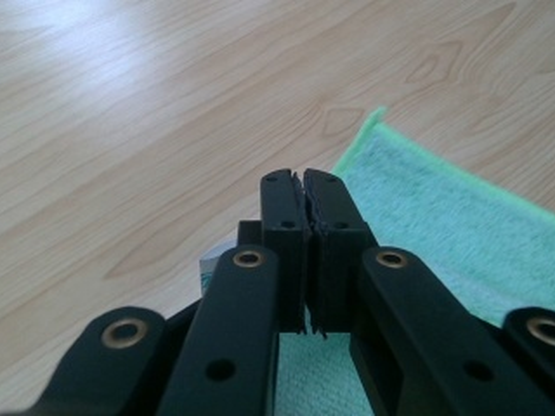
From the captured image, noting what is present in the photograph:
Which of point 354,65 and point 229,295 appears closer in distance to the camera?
point 229,295

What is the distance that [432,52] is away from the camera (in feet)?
0.788

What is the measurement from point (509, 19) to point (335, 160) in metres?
0.186

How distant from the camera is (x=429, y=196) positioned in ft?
0.608

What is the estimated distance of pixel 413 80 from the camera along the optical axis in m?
0.226

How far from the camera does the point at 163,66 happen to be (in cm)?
21.8

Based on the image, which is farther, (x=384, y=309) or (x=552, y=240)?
(x=552, y=240)

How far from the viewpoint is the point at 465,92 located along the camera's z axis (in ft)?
0.736

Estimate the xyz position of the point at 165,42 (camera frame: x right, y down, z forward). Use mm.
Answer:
(-68, -101, 228)

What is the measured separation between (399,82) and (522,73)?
84mm

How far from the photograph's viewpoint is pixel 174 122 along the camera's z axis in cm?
19.8

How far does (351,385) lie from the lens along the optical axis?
5.52 inches

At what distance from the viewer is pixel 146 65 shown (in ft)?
0.714

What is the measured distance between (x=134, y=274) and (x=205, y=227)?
0.117 ft

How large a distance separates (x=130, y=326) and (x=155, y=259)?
0.334ft

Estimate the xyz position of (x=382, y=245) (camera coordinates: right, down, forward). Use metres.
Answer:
(0.047, 0.017, 0.171)

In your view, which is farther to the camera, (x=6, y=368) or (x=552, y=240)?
(x=552, y=240)

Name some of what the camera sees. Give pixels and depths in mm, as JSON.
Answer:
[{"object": "cloth", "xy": [463, 227], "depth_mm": 178}]
